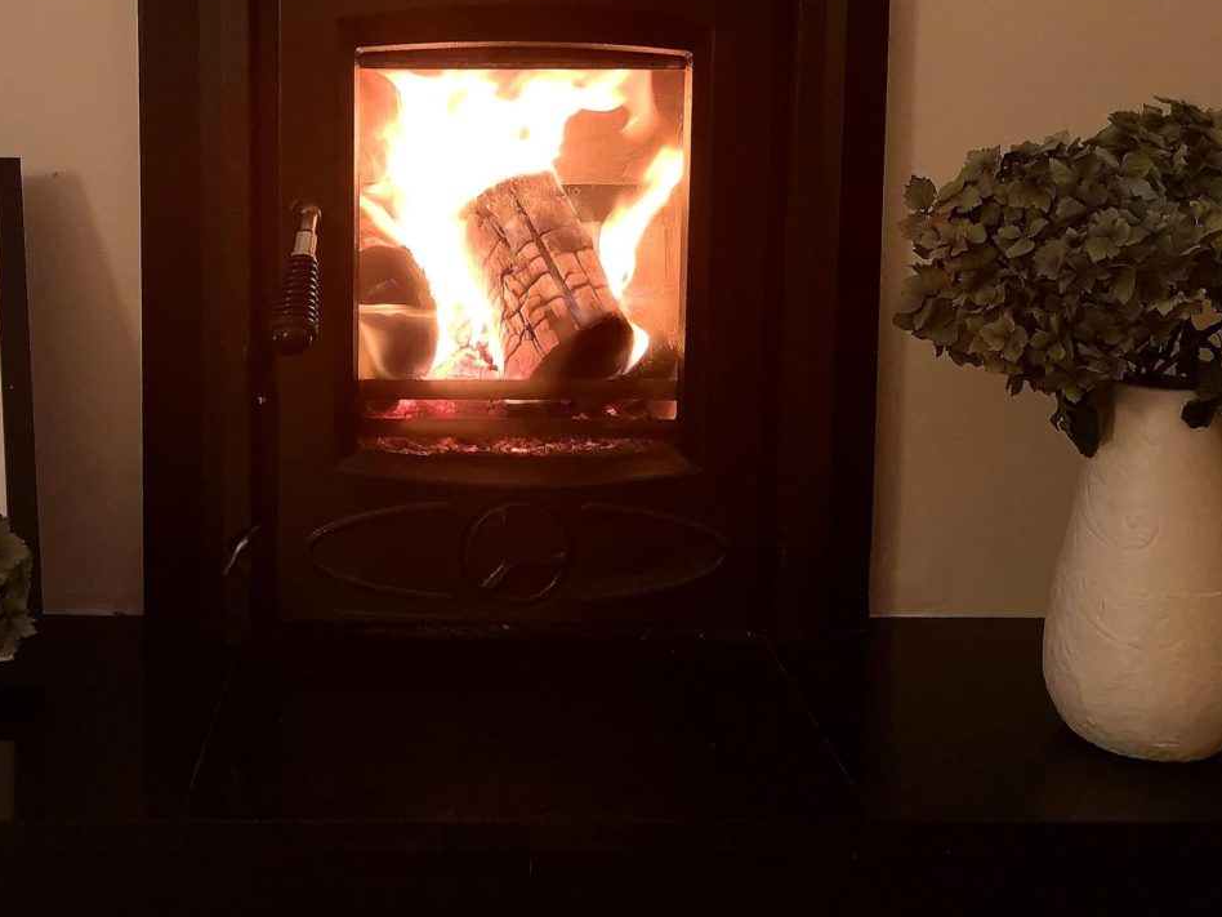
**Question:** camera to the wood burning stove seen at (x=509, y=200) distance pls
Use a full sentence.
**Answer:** Looking through the camera, the wood burning stove seen at (x=509, y=200) is about 4.2 feet away.

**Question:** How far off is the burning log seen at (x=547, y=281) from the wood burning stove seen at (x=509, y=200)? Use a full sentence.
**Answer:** The real-world distance between the wood burning stove seen at (x=509, y=200) and the burning log seen at (x=547, y=281) is approximately 0.2 feet.

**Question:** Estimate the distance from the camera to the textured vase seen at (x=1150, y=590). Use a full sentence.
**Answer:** The textured vase seen at (x=1150, y=590) is at a depth of 3.6 feet.

